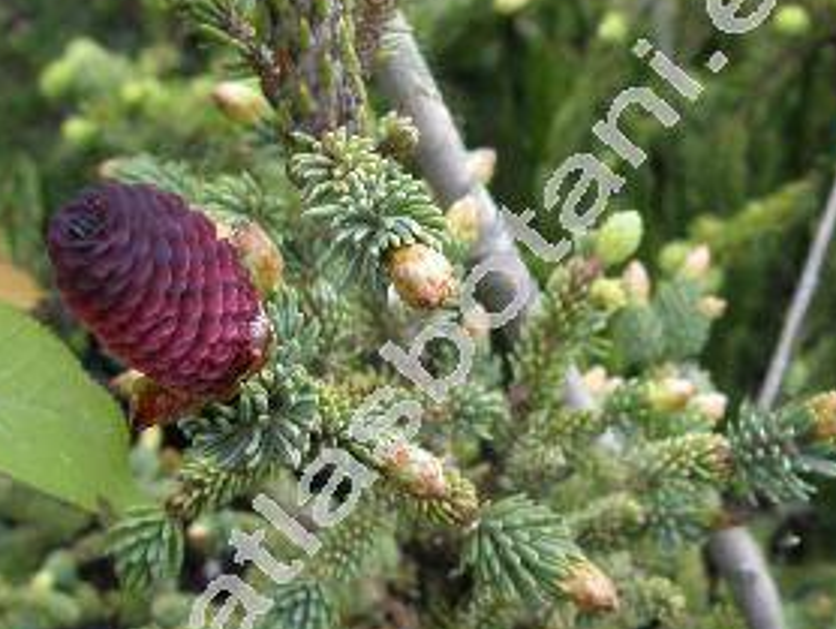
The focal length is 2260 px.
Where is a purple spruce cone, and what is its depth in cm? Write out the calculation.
Location: (160, 287)
Edges: (70, 203), (251, 374)
Size in pixels = √((251 − 70)² + (374 − 203)²) = 249 px
True size ≈ 2.6 cm
Distance from the camera = focal length × true size / size in pixels = 2260 × 2.6 / 249 = 23.6 cm
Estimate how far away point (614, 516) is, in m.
0.32
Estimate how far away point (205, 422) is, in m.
0.26
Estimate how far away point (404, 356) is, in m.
0.31
